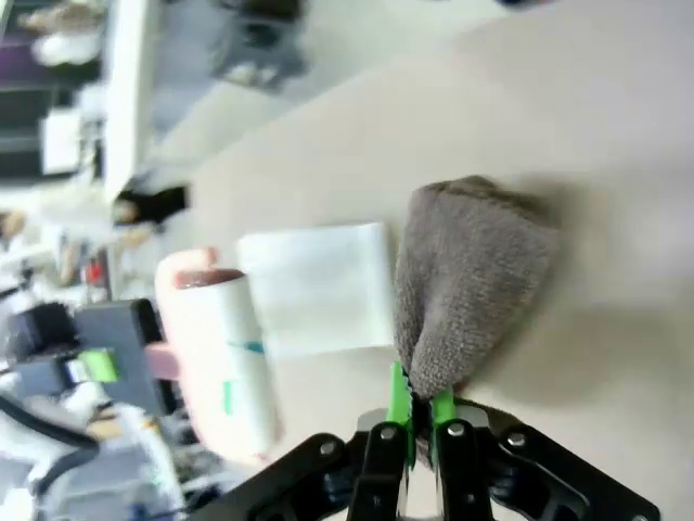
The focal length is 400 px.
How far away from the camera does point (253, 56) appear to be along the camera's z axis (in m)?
1.554

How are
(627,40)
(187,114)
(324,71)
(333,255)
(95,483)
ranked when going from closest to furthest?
(627,40)
(333,255)
(324,71)
(187,114)
(95,483)

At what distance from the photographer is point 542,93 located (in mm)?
208

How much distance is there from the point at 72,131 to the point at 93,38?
1135 mm

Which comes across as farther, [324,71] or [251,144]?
[324,71]

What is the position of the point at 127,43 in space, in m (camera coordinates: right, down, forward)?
(-0.809, -0.865, 1.169)

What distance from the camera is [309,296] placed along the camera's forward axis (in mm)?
321

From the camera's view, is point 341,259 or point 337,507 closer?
point 337,507

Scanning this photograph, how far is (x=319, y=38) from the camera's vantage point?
1.543 m

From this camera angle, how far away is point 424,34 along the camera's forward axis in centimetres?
113.7

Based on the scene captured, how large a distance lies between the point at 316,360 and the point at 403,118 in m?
0.271

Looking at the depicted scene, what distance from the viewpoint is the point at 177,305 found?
19.8cm

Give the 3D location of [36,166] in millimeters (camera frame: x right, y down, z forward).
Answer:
(-4199, -1458, 4167)

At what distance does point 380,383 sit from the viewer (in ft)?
1.176

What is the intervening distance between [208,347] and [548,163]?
226 mm

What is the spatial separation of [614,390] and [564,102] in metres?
0.178

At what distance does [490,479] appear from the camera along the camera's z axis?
0.090 meters

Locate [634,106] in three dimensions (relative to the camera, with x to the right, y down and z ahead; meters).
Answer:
(0.166, -0.094, 0.165)

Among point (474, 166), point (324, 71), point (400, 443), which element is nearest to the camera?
point (400, 443)

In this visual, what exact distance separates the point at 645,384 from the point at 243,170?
1.633 feet

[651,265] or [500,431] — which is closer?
[500,431]

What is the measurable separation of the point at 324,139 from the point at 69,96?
5605 millimetres

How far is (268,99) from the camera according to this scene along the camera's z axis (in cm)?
188.4
